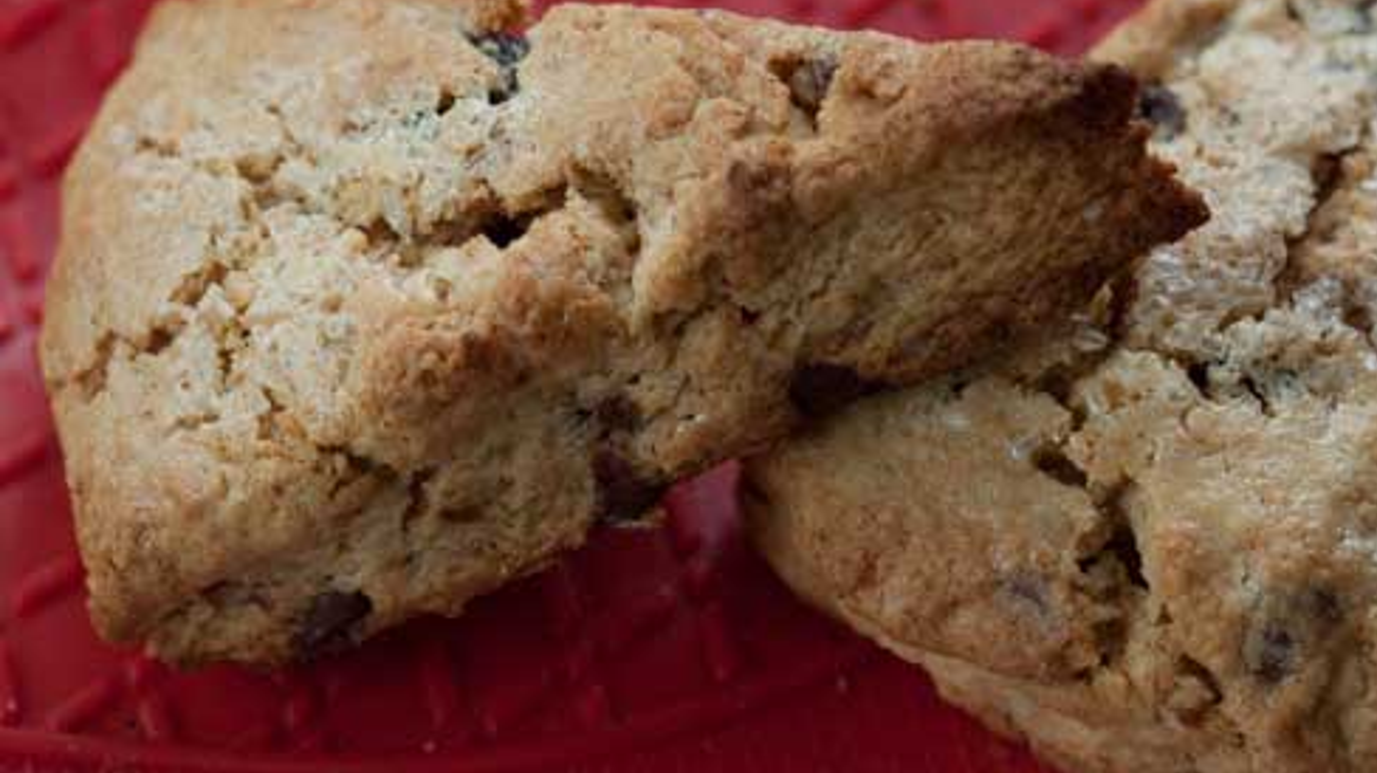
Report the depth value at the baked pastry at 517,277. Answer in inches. 11.8 in
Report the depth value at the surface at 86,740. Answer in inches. 13.2 in
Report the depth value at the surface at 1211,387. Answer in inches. 12.5 in
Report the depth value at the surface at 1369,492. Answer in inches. 12.3 in
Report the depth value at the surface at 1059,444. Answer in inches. 12.4 in
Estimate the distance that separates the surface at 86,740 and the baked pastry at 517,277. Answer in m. 0.074 m
